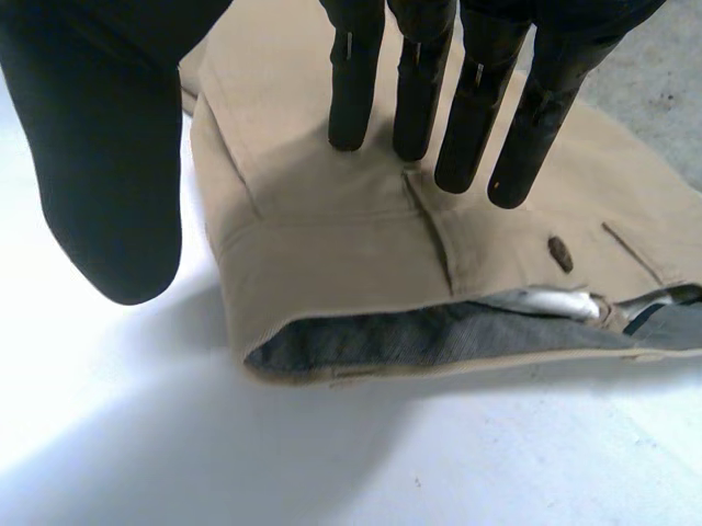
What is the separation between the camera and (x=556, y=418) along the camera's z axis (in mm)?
282

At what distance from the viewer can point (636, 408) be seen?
0.994 ft

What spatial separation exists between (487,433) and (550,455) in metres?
0.041

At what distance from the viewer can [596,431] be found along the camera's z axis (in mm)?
283

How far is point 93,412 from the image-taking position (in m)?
0.220

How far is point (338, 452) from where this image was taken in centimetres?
23.8

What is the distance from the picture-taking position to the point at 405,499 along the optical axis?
23.1 centimetres

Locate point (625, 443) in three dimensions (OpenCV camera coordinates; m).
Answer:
(0.184, 0.121, 0.282)

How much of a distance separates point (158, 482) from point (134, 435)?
0.087ft

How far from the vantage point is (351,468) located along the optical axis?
235 mm

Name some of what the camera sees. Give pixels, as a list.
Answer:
- tan cloth (330, 230)

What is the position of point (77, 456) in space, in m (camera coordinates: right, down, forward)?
(-0.133, 0.097, 0.210)

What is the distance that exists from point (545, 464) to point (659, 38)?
570 mm

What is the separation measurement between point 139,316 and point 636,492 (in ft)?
1.050

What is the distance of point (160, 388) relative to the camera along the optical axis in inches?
9.22
